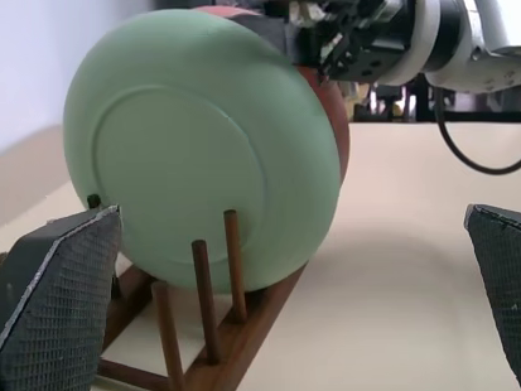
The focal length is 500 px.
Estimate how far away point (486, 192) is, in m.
0.49
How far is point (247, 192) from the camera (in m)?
0.28
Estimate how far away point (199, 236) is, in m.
0.31
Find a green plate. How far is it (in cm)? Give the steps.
Location: (191, 122)
Opposite edges: (112, 32), (293, 270)
Apparent size = √((293 − 112)² + (270 − 32)²) = 299 px
Physical size ≈ 18.0 cm
Distance = focal length × physical size ÷ apparent size = 500 × 18.0 ÷ 299 = 30.1 cm
